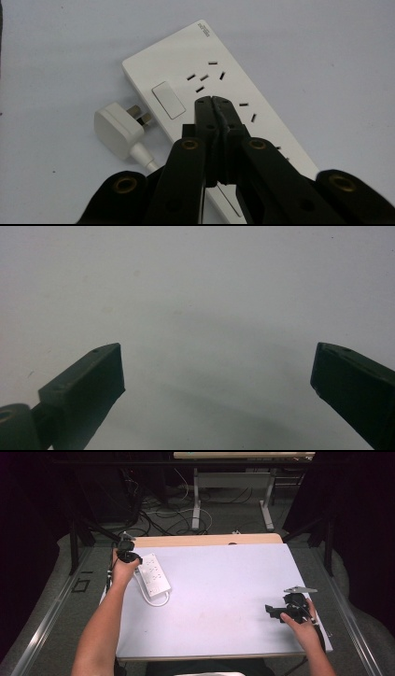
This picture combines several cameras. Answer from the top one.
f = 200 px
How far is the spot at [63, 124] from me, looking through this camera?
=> 169 millimeters
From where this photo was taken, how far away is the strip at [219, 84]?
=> 171 millimeters
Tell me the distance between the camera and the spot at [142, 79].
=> 162 millimeters
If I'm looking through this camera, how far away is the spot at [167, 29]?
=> 203 millimeters
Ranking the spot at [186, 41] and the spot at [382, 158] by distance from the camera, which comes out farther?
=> The spot at [382, 158]
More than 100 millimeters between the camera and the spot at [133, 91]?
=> Yes
